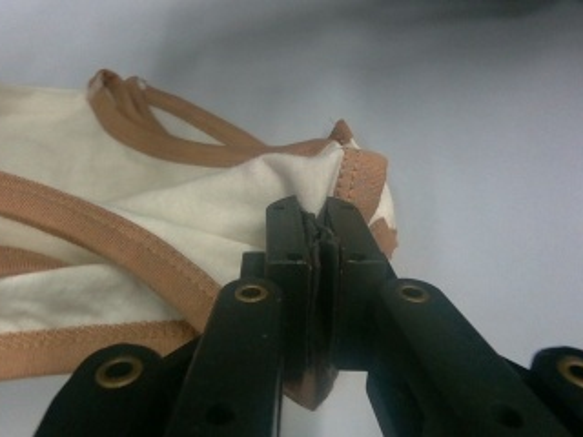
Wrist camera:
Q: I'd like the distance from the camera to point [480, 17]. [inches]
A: 8.7 inches, roughly.
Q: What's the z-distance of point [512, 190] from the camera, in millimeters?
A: It's about 174 millimeters away.
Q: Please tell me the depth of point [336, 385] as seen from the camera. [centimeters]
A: It's roughly 14.5 centimeters from the lens.
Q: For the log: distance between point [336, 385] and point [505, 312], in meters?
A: I get 0.070 meters.
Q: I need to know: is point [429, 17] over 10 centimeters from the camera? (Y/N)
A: Y.
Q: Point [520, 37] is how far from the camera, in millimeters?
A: The depth is 213 millimeters.
